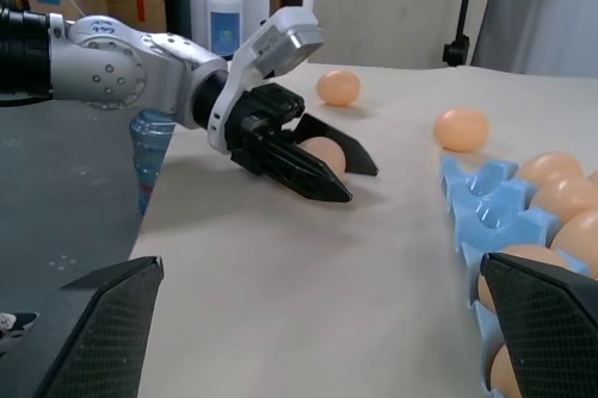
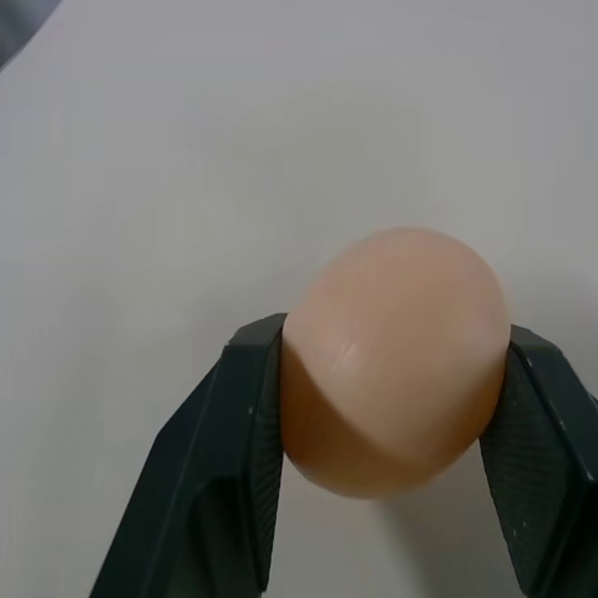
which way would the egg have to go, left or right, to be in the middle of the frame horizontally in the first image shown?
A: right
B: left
B
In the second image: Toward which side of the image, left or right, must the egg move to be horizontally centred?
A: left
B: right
A
